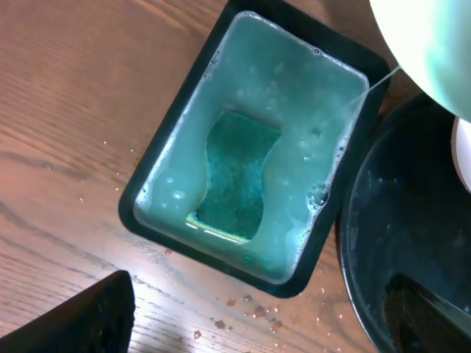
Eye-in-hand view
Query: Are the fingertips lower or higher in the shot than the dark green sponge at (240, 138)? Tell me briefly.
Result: In the shot, the fingertips appear lower than the dark green sponge at (240, 138).
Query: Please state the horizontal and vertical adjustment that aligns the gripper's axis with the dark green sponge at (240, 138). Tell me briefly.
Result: Go 0.7 inches left and 1.4 inches down.
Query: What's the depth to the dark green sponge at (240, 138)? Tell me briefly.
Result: 12.8 inches.
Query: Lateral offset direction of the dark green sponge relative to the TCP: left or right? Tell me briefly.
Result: Easy: left.
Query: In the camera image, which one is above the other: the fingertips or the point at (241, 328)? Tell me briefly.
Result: In the camera image, the fingertips are above the point at (241, 328).
